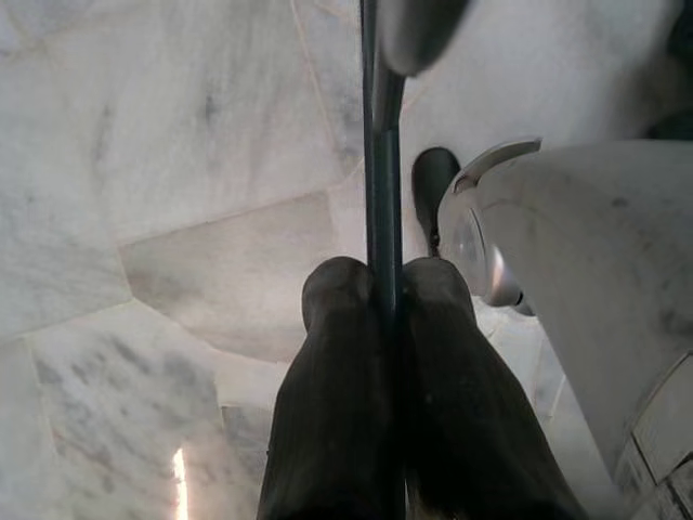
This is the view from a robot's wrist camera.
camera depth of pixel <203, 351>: 66.9 centimetres
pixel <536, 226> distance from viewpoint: 18.3 centimetres
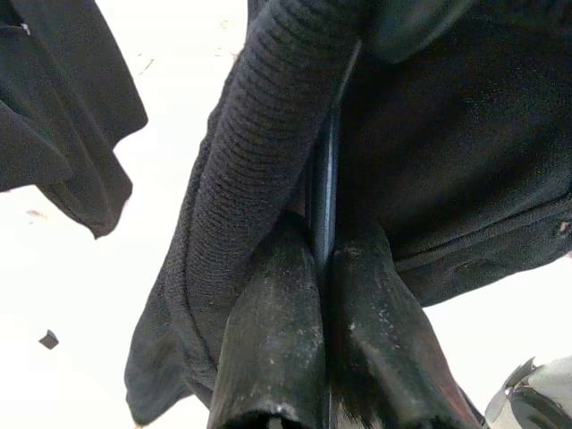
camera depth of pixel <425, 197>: 9.6 centimetres
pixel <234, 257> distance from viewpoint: 7.6 centimetres
